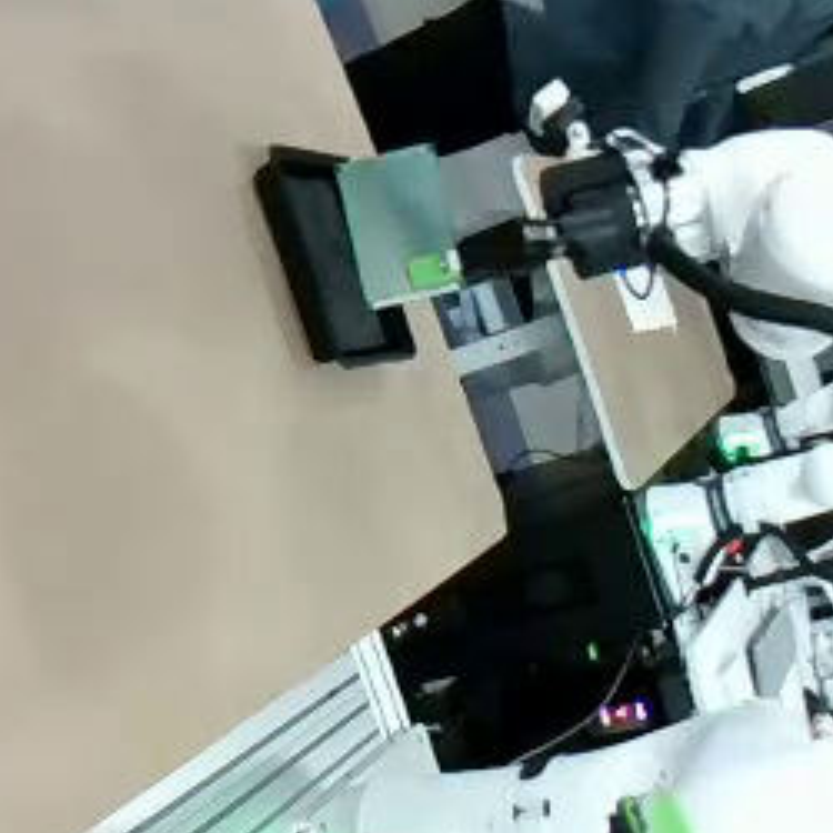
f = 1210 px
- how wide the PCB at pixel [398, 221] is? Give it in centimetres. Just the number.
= 8.1
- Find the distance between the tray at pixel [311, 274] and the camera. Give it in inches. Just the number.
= 37.0
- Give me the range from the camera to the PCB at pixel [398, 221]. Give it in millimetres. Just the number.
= 960
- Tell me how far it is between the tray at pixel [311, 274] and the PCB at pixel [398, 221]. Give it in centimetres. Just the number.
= 8.8
